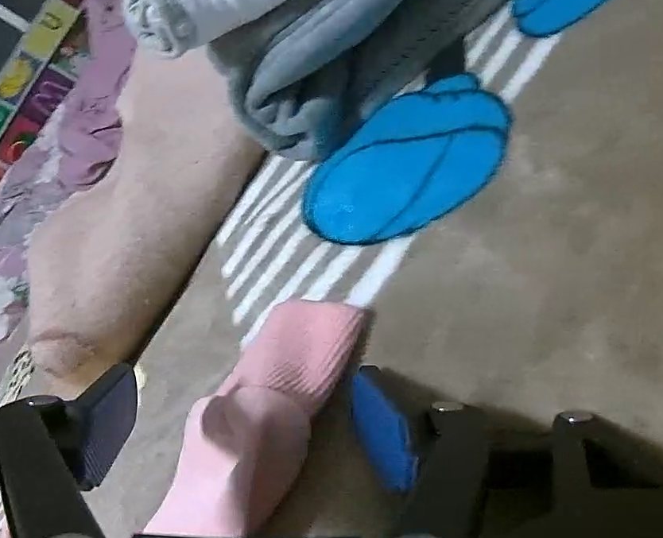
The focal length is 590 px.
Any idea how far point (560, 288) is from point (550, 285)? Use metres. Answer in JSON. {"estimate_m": 0.003}
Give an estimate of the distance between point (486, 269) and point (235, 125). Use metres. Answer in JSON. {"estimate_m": 0.231}
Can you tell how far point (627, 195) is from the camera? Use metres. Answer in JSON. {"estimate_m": 0.111}
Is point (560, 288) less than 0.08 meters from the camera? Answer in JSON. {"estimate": false}
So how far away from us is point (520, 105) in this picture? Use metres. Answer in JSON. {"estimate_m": 0.158}
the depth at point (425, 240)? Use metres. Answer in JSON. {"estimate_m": 0.164}
